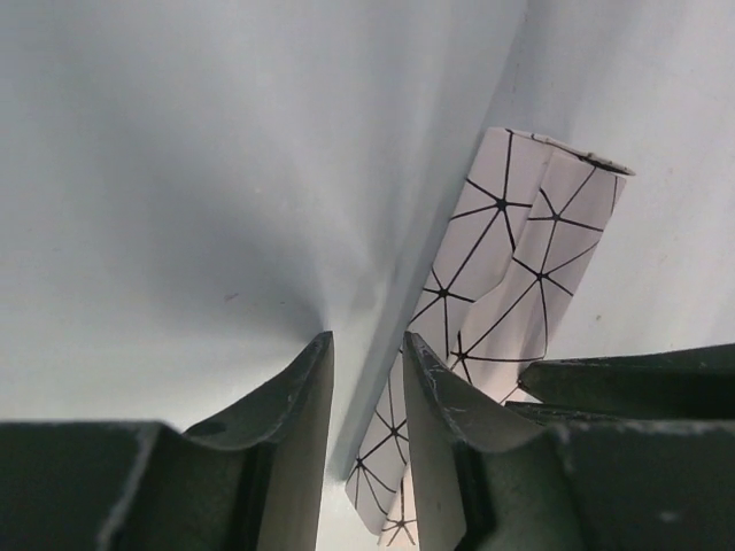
closest to cam between point 298,342 and point 289,484? -> Point 289,484 is nearer the lens.
Which of these is closer to the viewer: point 362,454 or point 236,164? -> Point 236,164 is the nearer one.
In this picture, how far from the camera is point 512,271? -> Point 512,271 sits about 5.6 inches away.
Let me know the depth of point 453,264. -> Approximately 5.8 inches.
Point 512,271 to point 236,164, how far? -> Around 3.5 inches, point to point.
